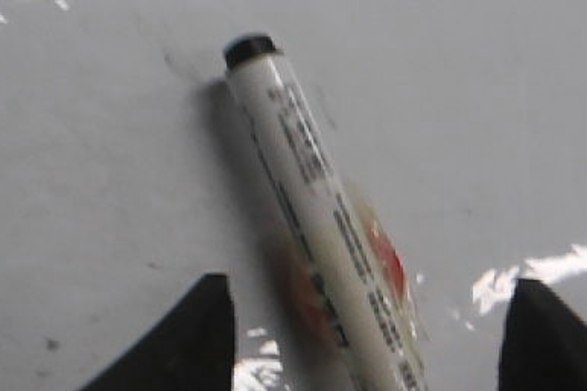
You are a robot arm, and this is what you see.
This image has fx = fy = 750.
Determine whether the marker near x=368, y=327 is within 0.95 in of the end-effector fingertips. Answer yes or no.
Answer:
No
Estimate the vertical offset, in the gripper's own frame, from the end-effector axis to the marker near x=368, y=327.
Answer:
1.4 in down
